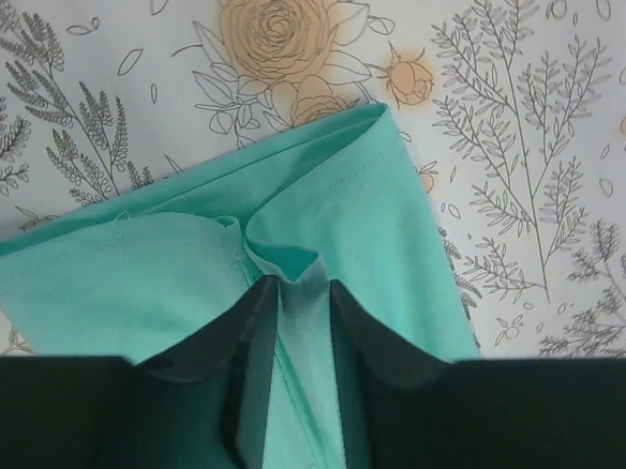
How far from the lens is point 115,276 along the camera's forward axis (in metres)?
0.178

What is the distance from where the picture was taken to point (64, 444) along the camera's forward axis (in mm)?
29

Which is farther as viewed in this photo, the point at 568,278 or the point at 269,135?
the point at 568,278

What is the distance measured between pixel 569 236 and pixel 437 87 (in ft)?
0.346

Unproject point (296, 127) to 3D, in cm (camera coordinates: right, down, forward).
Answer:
(-0.7, -4.4, 17.3)

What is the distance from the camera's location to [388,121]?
174mm

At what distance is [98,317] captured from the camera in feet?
0.602

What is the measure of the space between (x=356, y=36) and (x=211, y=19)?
5.5cm

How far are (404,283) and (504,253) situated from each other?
0.055 metres

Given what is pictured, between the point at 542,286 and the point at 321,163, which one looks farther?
the point at 542,286

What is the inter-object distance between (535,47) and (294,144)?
0.349 ft

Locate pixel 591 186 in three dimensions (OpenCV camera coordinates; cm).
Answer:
(13.3, -2.3, 20.2)

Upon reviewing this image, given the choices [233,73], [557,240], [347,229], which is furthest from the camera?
[557,240]

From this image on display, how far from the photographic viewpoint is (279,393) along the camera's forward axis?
0.209 metres

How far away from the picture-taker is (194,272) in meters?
0.181

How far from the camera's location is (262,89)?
16.5 cm

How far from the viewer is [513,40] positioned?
0.171 metres

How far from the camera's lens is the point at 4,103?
155mm

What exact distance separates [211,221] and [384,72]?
3.62 inches

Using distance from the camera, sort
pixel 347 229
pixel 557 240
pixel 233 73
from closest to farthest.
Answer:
pixel 233 73, pixel 347 229, pixel 557 240

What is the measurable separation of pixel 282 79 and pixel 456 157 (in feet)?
0.273

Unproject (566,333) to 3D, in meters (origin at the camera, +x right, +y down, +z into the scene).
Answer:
(0.143, 0.056, 0.237)

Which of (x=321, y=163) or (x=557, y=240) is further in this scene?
(x=557, y=240)
